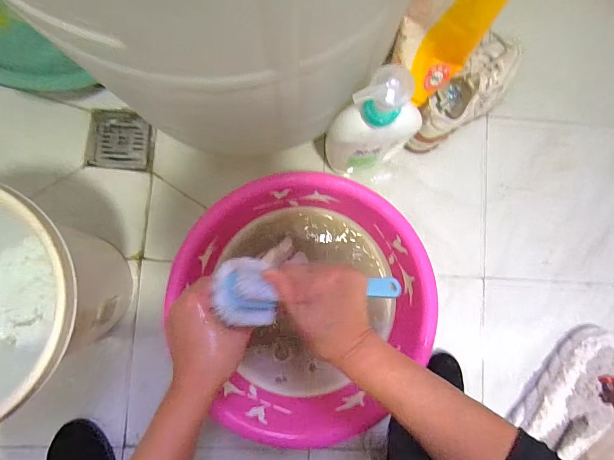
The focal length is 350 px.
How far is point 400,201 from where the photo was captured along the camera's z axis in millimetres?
627

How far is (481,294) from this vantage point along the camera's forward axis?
616 millimetres

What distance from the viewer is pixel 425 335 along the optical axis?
0.481m

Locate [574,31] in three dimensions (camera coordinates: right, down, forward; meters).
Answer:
(0.510, -0.377, 0.647)

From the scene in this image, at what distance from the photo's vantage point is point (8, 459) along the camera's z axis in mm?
562

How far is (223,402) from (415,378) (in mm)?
270

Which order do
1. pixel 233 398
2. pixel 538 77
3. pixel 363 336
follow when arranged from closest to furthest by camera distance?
pixel 363 336
pixel 233 398
pixel 538 77

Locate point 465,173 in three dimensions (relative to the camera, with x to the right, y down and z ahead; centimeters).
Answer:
(29.1, -10.3, 62.9)

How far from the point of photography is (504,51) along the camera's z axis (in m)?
0.569

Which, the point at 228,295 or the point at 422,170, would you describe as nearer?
the point at 228,295

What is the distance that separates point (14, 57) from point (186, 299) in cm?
49.8

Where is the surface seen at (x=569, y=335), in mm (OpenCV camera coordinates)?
(468, 188, 607)

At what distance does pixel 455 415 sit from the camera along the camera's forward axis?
0.291m

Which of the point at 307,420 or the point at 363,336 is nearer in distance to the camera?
the point at 363,336

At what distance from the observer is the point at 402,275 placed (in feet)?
1.746

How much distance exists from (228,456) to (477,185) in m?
0.641

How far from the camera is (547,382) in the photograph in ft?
1.899

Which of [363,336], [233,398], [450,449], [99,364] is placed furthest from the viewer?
[99,364]

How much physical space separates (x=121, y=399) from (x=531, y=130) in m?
0.850

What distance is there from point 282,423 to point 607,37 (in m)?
0.884

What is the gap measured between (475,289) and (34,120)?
81.3 cm

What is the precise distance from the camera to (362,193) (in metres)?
0.496

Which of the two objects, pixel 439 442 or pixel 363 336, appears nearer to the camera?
pixel 439 442
